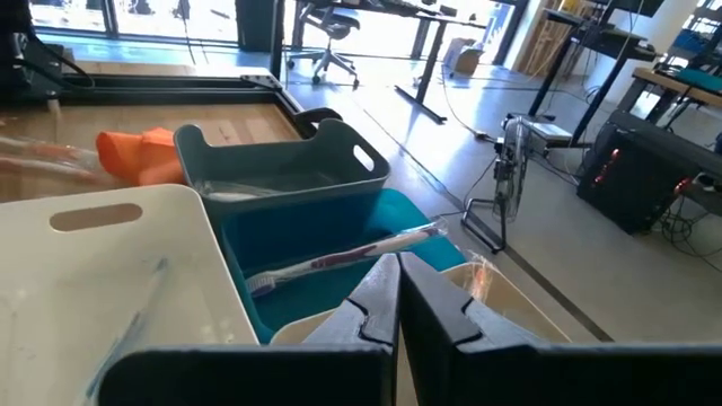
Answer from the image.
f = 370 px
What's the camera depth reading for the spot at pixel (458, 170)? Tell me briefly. 2.50 m, roughly.
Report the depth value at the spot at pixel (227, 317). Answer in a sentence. I'd say 0.25 m.
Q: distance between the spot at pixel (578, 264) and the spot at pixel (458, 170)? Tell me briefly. Around 0.93 m, point to point.
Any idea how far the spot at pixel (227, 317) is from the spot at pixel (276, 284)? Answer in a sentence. It's about 0.07 m.
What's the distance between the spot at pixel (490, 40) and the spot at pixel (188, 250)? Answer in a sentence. The distance is about 5.33 m.
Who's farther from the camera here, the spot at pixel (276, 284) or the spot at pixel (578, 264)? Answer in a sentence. The spot at pixel (578, 264) is further away.
